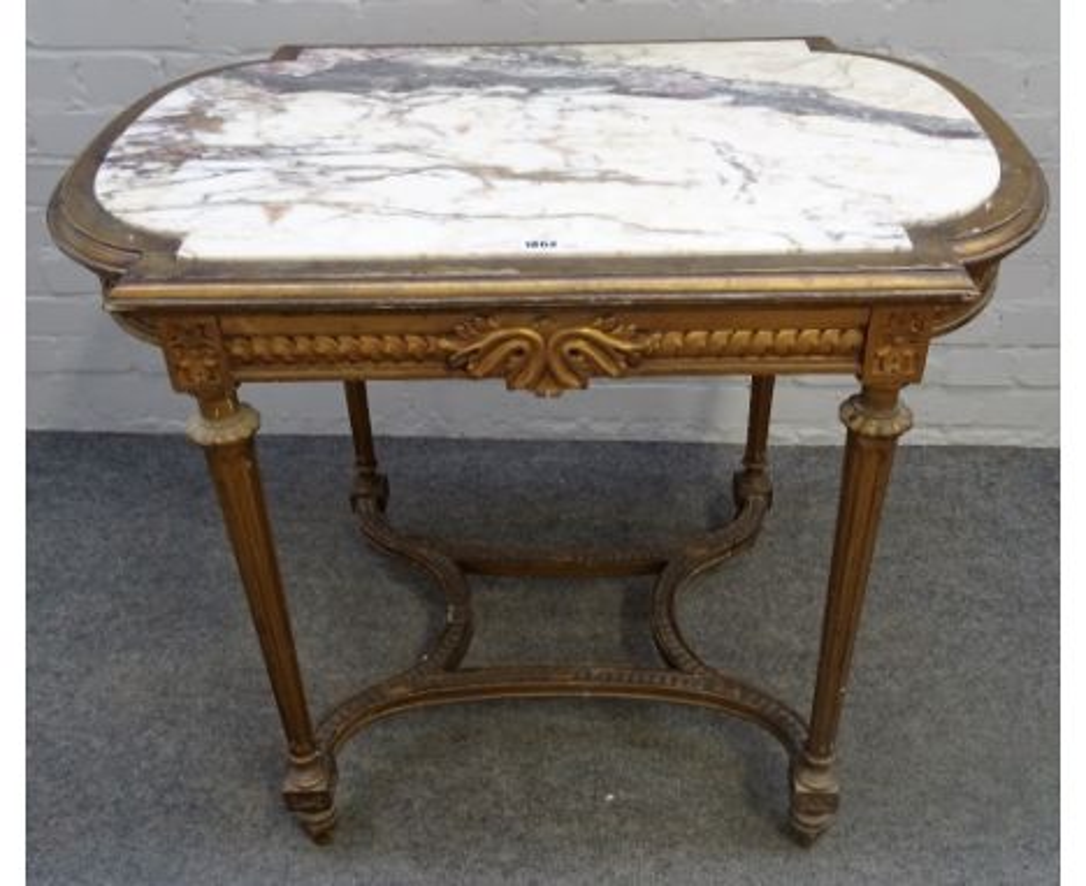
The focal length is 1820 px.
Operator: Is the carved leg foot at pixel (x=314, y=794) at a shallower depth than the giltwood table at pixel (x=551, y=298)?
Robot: No.
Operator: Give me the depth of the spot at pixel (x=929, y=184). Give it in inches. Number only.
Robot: 69.0
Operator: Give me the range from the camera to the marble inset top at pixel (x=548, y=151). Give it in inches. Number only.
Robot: 72.6
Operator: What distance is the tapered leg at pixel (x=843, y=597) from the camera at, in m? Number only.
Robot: 1.883
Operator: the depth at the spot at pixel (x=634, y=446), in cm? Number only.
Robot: 275.0
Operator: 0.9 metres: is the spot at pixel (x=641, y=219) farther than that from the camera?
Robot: Yes.
